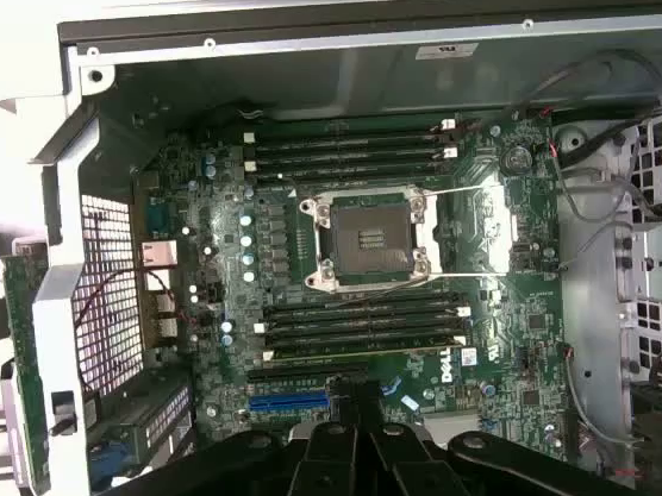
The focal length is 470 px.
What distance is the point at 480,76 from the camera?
0.935ft

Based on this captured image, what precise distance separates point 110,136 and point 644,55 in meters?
0.295

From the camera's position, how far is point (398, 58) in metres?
0.249

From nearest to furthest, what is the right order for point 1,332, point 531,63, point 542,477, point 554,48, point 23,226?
1. point 542,477
2. point 554,48
3. point 531,63
4. point 1,332
5. point 23,226

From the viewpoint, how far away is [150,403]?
27.5cm

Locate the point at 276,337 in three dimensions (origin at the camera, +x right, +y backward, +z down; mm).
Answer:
(-40, -342, 66)

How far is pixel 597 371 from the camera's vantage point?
0.372 m

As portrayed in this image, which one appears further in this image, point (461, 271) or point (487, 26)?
point (461, 271)

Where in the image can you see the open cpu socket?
(366,240)

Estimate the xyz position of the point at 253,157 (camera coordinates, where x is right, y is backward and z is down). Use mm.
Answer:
(-55, -333, -64)

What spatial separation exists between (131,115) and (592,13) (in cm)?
23.1

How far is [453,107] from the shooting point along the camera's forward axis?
1.137ft

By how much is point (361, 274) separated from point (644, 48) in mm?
217

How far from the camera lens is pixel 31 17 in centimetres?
19.7

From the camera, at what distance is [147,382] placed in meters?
0.307

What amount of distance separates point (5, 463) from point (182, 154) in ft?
0.878

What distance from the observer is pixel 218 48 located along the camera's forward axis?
0.201m

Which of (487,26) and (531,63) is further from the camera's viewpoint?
(531,63)
